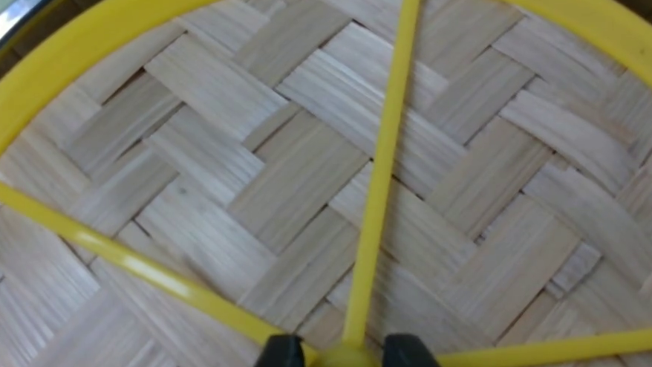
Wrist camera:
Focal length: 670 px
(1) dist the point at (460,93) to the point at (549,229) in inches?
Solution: Roughly 1.4 in.
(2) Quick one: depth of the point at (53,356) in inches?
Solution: Roughly 5.1 in.
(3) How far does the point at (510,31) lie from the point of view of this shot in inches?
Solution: Roughly 6.4 in.
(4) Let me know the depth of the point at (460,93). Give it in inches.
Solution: Roughly 5.9 in.
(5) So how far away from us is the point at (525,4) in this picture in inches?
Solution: Roughly 6.5 in.
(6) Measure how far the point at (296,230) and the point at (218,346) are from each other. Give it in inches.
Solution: Roughly 1.1 in.
